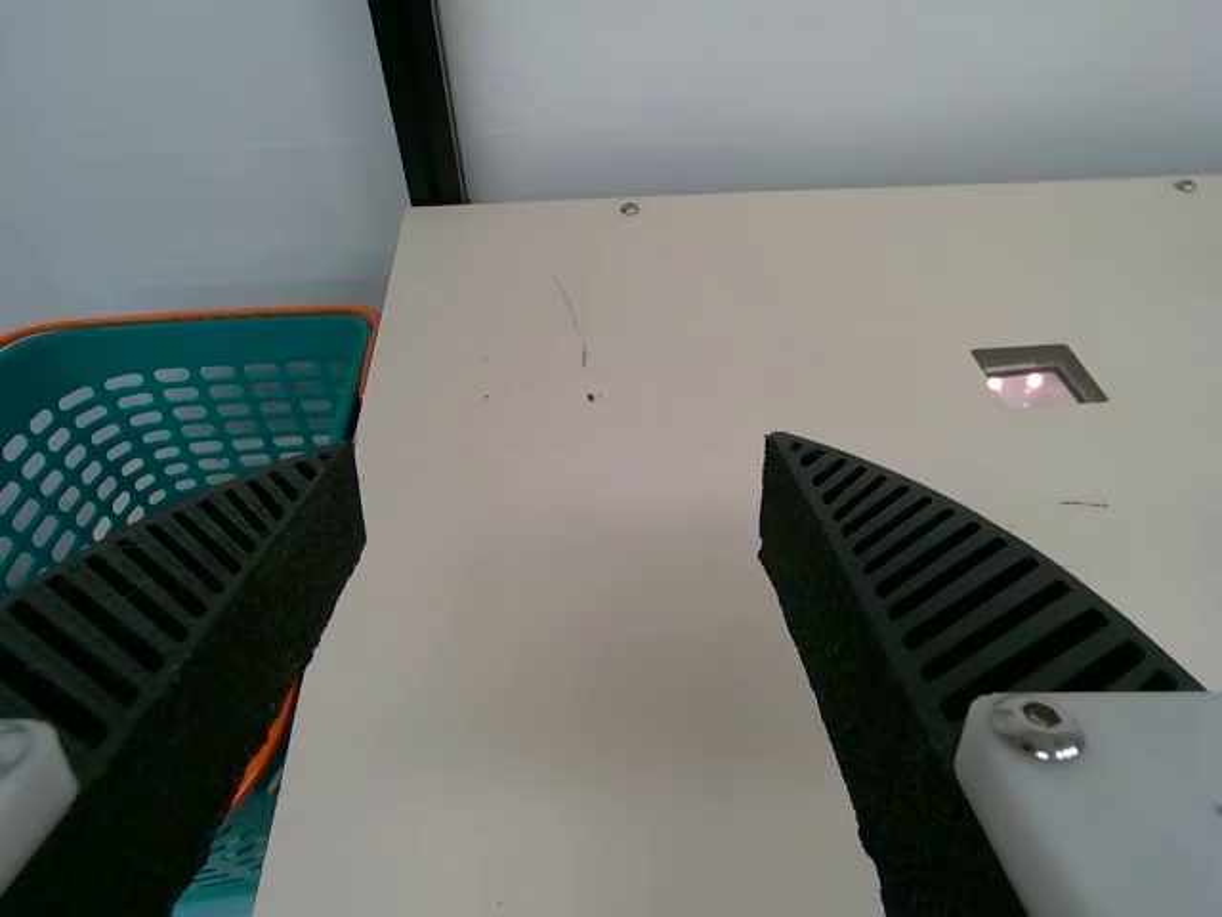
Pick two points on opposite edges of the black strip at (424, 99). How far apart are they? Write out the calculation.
True span: about 4.2 cm
Opposite edges: (390, 107), (448, 95)
Span in pixels = sqrt((448 - 390)^2 + (107 - 95)^2) = 59 px
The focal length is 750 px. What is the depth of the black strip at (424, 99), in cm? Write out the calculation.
Depth = focal length * true span / span in pixels = 750 * 4.2 / 59 = 53.4 cm
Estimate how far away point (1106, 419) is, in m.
0.411
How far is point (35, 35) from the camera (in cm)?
51.2
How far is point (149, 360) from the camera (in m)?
0.566
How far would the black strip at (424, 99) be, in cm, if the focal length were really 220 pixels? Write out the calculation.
Depth = focal length * true span / span in pixels = 220 * 4.2 / 59 = 15.7 cm
